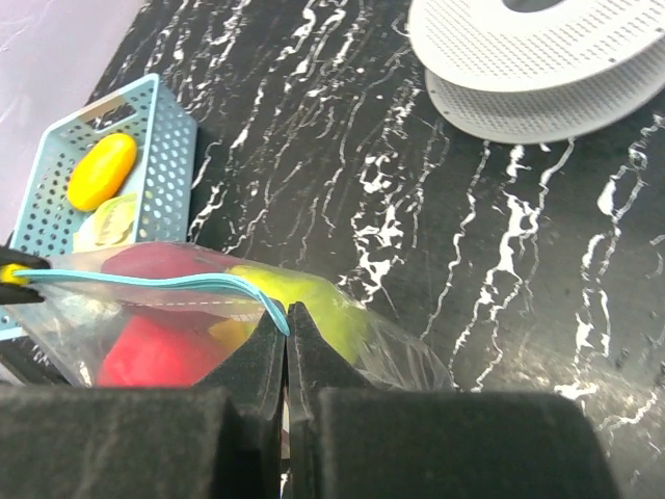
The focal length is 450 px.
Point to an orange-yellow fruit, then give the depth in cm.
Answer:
[102, 172], 55.3 cm

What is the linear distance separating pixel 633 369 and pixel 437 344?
0.391ft

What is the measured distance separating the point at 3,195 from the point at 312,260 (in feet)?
1.905

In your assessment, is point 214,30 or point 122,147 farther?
point 214,30

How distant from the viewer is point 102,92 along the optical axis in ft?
2.351

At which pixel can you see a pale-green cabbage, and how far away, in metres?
[113, 220], 0.430 metres

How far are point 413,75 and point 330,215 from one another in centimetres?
16.4

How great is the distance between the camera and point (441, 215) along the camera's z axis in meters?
0.385

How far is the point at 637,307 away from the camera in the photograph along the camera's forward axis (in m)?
0.305

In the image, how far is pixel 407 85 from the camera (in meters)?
0.453

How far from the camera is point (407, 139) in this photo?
42.9cm

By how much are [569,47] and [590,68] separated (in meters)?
0.024

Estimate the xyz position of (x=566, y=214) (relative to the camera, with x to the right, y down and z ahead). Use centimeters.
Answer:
(17.1, -2.5, 34.5)

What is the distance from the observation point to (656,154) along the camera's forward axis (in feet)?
1.104

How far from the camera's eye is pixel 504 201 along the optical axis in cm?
36.8

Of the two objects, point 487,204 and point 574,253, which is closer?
point 574,253

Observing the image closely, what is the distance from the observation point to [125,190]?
0.577 meters

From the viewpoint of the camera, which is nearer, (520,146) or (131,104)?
(520,146)

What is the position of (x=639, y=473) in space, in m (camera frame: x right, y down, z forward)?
(0.176, 0.129, 0.272)

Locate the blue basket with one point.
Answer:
[164,131]
